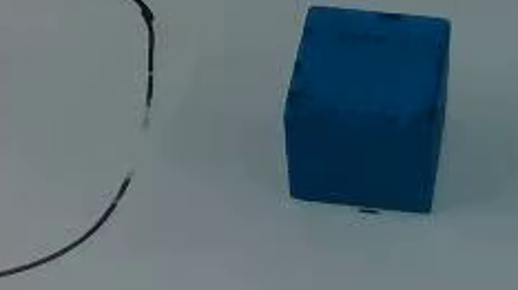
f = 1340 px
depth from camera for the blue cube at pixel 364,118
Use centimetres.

43.2 centimetres.

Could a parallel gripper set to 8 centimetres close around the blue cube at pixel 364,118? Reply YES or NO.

YES.

